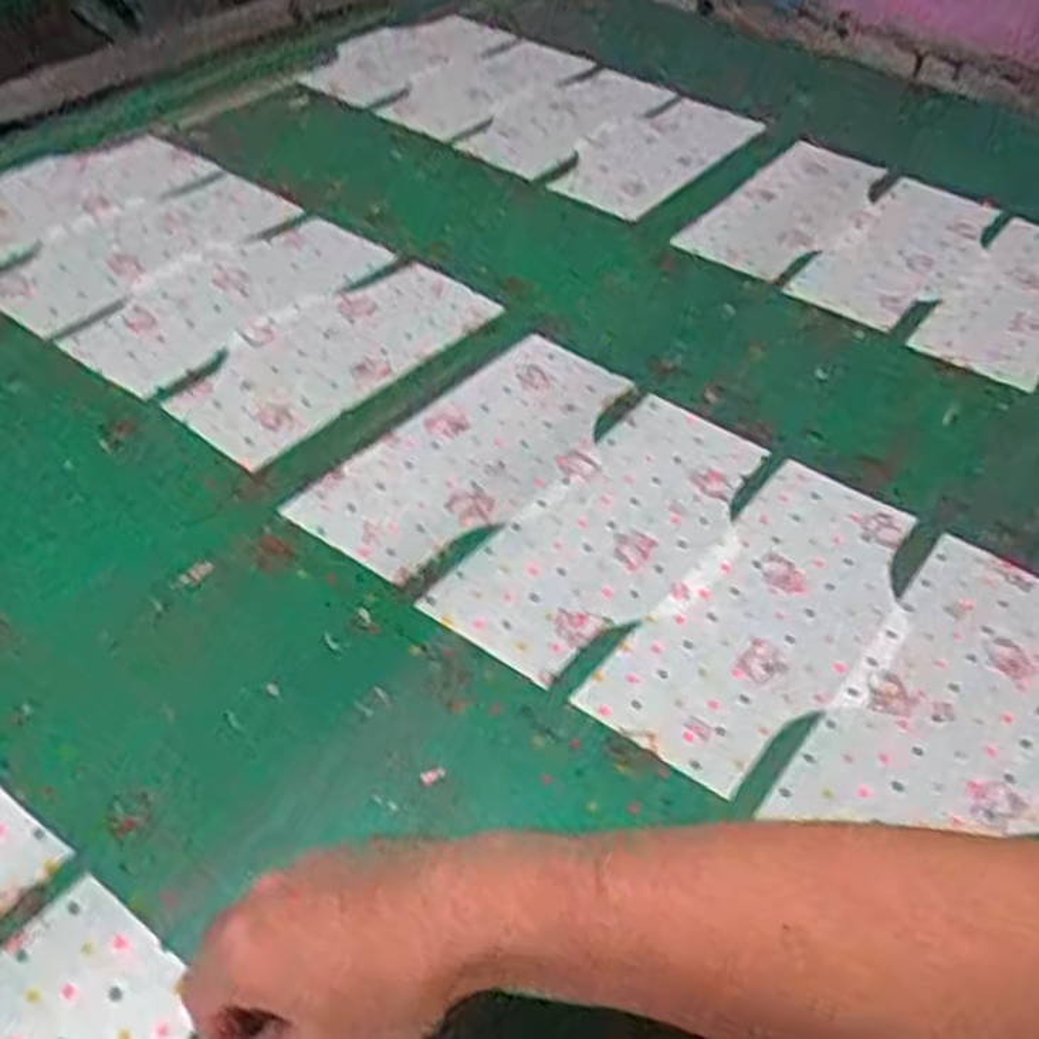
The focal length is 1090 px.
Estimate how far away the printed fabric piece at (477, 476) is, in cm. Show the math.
Edges: (339, 550), (604, 370)
True size ≈ 23.3 cm
Apparent size = √((604 - 339)² + (550 - 370)²) = 320 px
Depth = focal length · true size / apparent size = 1090 · 23.3 / 320 = 79.4 cm
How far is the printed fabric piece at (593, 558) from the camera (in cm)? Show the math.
Edges: (485, 652), (731, 433)
True size ≈ 22.4 cm
Apparent size = √((731 - 485)² + (652 - 433)²) = 329 px
Depth = focal length · true size / apparent size = 1090 · 22.4 / 329 = 74.2 cm
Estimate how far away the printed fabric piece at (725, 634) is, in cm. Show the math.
Edges: (880, 501), (651, 752)
True size ≈ 21.7 cm
Apparent size = √((880 - 651)² + (752 - 501)²) = 340 px
Depth = focal length · true size / apparent size = 1090 · 21.7 / 340 = 69.6 cm
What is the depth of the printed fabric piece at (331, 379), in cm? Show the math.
Edges: (200, 438), (449, 279)
True size ≈ 23.7 cm
Apparent size = √((449 - 200)² + (438 - 279)²) = 295 px
Depth = focal length · true size / apparent size = 1090 · 23.7 / 295 = 87.6 cm
